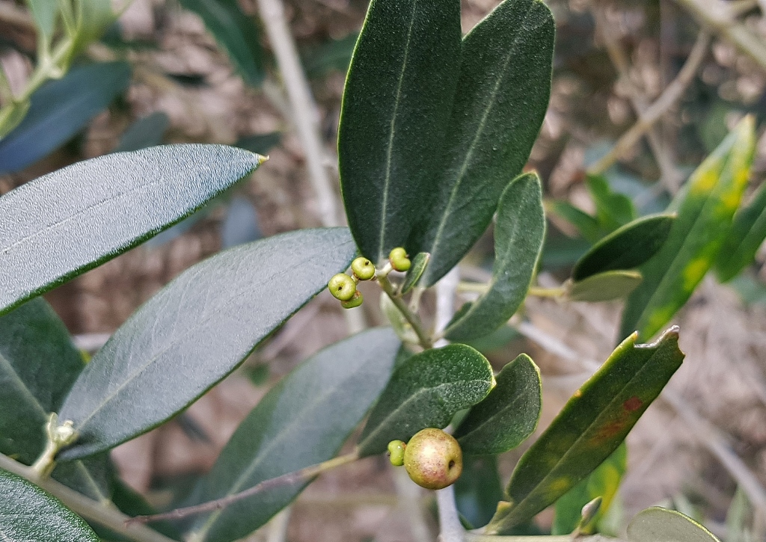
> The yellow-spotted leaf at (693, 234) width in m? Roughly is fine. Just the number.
0.01
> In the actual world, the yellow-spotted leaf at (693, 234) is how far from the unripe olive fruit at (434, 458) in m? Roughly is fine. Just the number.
0.08
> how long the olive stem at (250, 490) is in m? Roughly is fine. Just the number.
0.04
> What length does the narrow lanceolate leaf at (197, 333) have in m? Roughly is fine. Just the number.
0.05
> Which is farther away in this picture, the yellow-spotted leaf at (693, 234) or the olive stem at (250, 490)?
yellow-spotted leaf
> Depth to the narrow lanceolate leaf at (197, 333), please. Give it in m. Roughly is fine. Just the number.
0.10
